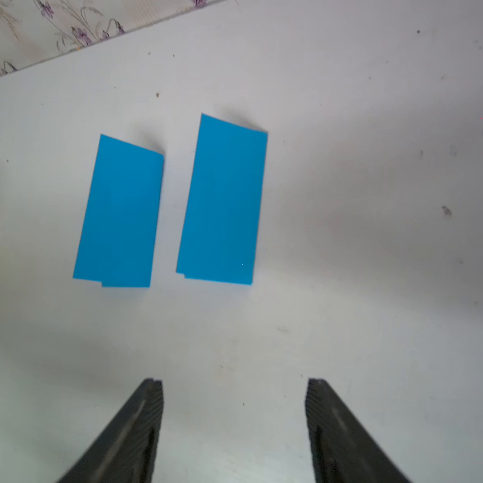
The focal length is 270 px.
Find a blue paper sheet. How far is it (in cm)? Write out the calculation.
Position in the image: (217, 252)
Opposite edges: (213, 280), (236, 125)
Apparent span = √((236 - 213)² + (280 - 125)²) = 157 px
Real span ≈ 11.6 cm
Distance from the camera = focal length · real span / apparent span = 270 · 11.6 / 157 = 19.9 cm
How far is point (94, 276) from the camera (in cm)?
22.7
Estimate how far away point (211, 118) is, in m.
0.213
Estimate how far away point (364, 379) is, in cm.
17.2
